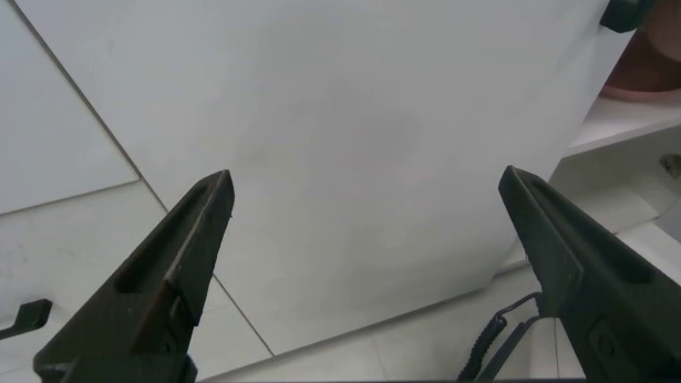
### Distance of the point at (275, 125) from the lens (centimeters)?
It's 22.4 cm away.

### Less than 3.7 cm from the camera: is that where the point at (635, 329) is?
No

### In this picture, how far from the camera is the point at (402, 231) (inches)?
The point at (402, 231) sits about 14.9 in away.

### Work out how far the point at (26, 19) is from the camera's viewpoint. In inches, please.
Around 5.8 in.

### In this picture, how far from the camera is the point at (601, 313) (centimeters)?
The camera is 7.8 cm from the point at (601, 313).

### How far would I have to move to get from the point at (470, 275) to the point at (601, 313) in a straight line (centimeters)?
It comes to 50.7 cm.

